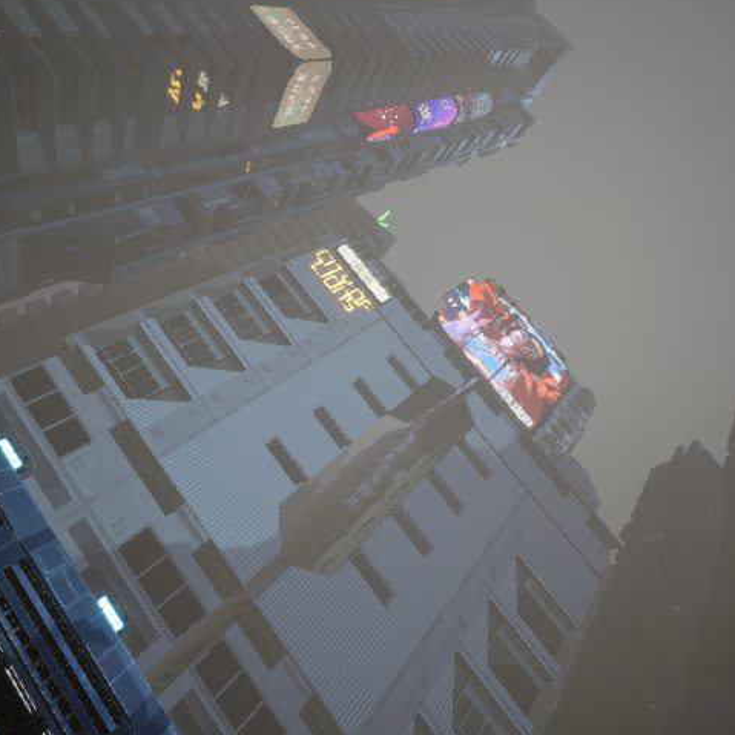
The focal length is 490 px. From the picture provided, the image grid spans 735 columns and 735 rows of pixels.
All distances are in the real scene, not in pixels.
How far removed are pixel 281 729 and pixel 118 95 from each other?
49145mm

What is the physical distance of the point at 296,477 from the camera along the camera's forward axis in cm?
4621

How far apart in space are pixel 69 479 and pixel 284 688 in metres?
22.2

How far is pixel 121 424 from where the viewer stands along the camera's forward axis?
41.6 meters

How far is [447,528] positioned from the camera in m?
50.7

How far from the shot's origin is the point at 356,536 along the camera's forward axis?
51.7 metres

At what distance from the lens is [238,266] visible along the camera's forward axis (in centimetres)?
7266

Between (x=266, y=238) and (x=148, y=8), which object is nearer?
(x=148, y=8)

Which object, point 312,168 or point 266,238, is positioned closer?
point 312,168

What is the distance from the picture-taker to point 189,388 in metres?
44.8

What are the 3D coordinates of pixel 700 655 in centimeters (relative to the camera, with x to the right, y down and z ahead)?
(3135, 2684, 4969)

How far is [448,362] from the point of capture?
61.5 metres

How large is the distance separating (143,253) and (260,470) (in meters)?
23.8

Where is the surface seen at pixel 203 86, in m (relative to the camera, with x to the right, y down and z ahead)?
(-15.10, -25.87, 42.55)

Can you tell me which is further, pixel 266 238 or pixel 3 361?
pixel 266 238

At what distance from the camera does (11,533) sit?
13855 millimetres

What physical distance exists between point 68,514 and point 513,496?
42956 millimetres

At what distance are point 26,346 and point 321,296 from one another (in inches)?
1290

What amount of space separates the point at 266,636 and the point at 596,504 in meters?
45.4

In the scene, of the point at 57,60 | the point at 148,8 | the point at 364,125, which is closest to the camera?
the point at 57,60

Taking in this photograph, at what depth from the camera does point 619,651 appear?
174 ft

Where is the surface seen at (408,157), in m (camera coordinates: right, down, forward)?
(6.13, -31.43, 70.32)

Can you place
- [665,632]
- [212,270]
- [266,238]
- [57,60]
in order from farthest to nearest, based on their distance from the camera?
1. [266,238]
2. [212,270]
3. [665,632]
4. [57,60]
